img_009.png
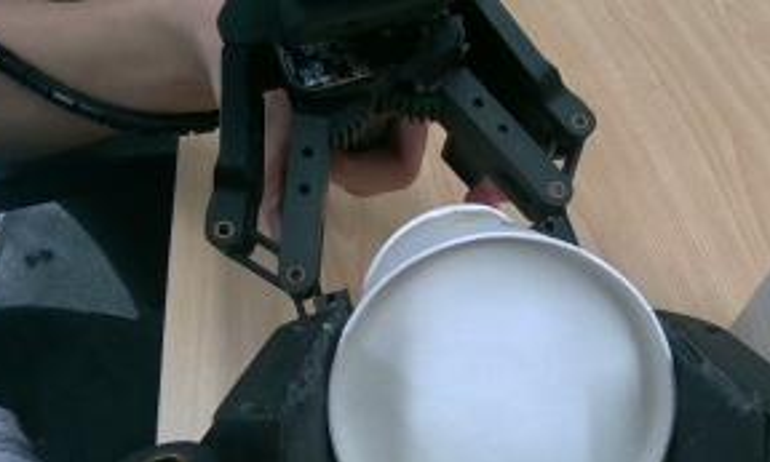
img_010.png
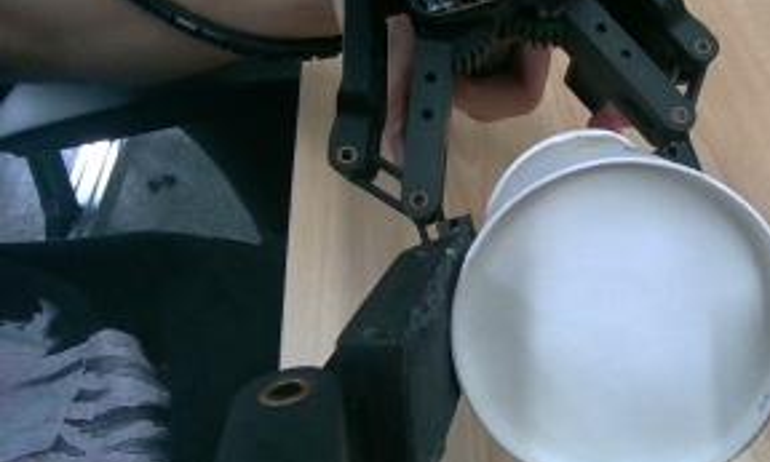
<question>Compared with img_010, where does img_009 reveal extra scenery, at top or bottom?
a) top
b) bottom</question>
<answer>a) top</answer>
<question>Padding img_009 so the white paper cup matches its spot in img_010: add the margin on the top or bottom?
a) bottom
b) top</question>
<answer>a) bottom</answer>
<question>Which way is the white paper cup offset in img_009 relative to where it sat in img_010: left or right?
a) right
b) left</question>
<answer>b) left</answer>
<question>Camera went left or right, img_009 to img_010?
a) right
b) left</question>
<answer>b) left</answer>
